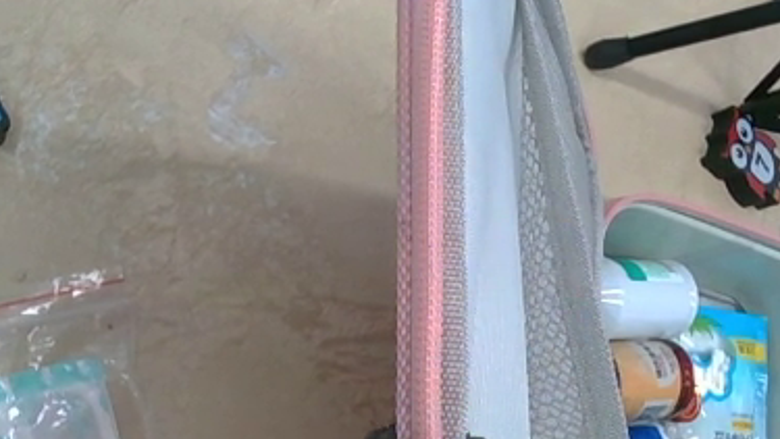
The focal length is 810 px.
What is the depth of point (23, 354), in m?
0.30
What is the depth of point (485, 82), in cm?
18.1
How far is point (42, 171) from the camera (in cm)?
31.3
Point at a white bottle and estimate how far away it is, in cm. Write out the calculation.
Position in the image: (647, 296)
Opposite edges: (650, 261), (650, 338)
Span in pixels = 338 - 261 = 77 px
Real span ≈ 4.1 cm
Depth = focal length * real span / span in pixels = 810 * 4.1 / 77 = 43.1 cm
